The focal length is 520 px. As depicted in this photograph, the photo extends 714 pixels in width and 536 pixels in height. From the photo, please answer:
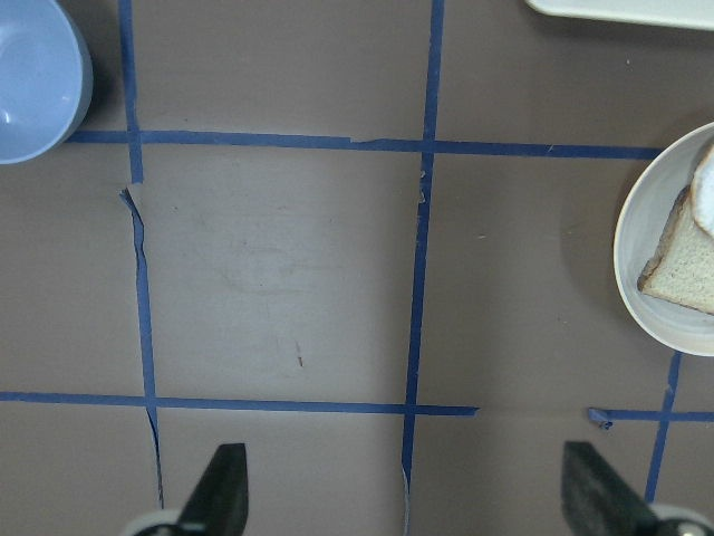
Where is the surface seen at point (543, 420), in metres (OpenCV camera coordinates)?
(0.173, 0.141, 0.486)

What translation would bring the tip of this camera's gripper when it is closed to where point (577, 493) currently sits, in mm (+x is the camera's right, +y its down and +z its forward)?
(44, 1, -25)

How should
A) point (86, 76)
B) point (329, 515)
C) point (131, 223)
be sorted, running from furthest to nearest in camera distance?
1. point (329, 515)
2. point (131, 223)
3. point (86, 76)

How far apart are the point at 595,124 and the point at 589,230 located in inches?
3.45

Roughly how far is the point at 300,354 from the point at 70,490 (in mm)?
268

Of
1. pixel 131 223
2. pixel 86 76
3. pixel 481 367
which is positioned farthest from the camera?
pixel 481 367

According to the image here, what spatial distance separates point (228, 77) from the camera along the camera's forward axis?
411mm

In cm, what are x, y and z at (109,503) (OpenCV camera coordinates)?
(-24.5, 22.8, 50.5)

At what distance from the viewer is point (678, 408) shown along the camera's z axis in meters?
0.484

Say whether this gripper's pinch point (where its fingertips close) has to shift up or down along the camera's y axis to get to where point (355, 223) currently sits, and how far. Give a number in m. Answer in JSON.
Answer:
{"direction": "up", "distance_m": 0.097}

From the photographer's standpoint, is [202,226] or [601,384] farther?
[601,384]

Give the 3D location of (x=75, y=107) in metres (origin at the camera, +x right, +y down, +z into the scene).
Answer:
(-0.209, -0.119, 0.378)

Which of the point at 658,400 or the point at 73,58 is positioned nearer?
the point at 73,58

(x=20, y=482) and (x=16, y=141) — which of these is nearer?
(x=16, y=141)

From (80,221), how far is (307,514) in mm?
344

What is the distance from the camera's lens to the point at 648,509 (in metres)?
0.113

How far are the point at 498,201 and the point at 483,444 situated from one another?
0.231m

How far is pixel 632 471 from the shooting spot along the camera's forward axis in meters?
0.500

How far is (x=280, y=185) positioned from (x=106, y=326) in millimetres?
202

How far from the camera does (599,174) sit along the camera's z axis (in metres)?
0.431

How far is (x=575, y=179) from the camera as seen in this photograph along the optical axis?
43.2 centimetres

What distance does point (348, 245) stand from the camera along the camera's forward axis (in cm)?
44.5

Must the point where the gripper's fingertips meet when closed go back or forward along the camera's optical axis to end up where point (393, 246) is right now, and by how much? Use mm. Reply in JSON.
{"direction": "forward", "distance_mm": 285}

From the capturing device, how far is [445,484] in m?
0.502

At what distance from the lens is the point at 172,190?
0.432m

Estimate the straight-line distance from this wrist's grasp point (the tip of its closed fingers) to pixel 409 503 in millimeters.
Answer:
388

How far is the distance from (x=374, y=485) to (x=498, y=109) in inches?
14.23
